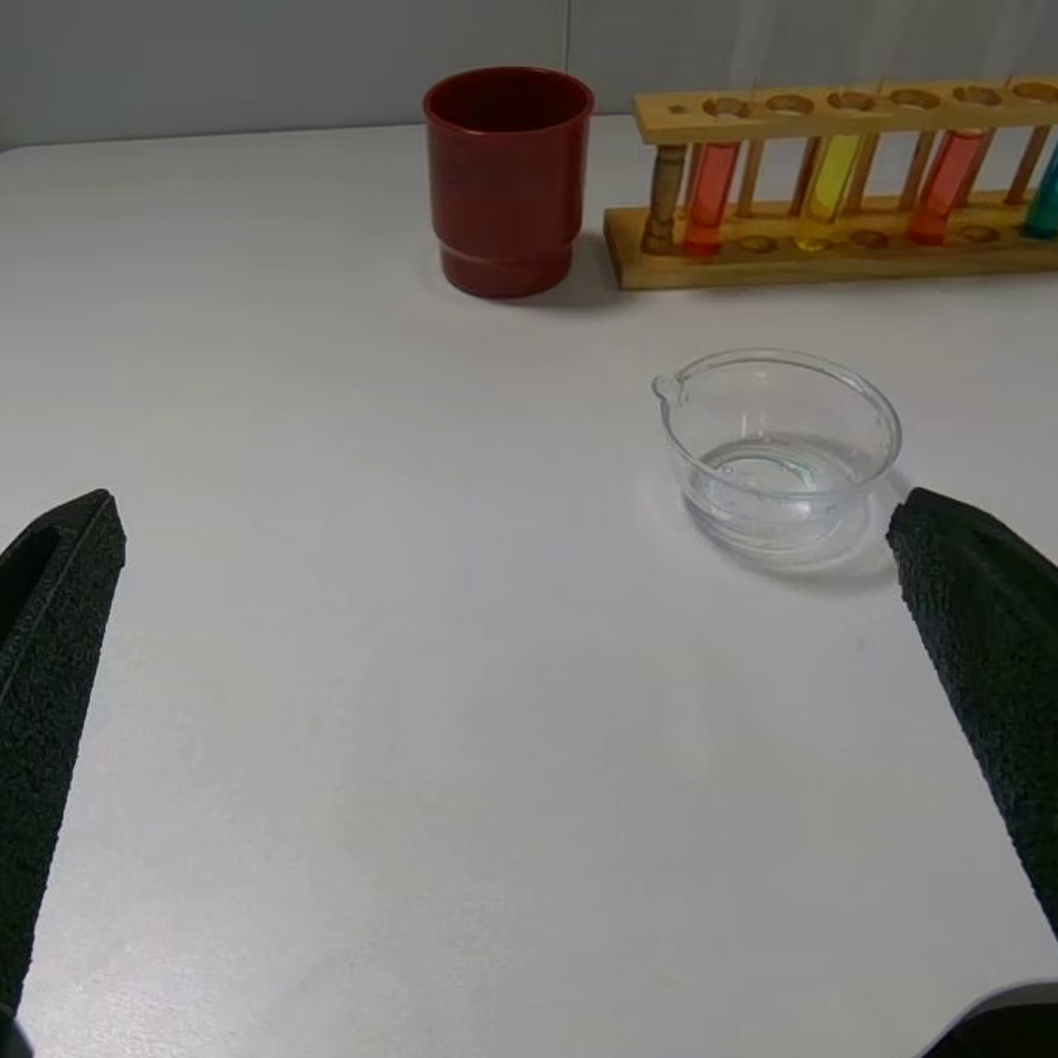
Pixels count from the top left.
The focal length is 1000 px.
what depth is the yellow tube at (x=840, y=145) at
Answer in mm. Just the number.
476

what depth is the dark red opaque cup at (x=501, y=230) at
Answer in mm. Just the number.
489

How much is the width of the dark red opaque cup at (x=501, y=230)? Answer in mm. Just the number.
74

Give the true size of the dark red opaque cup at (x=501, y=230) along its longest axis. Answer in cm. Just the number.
11.5

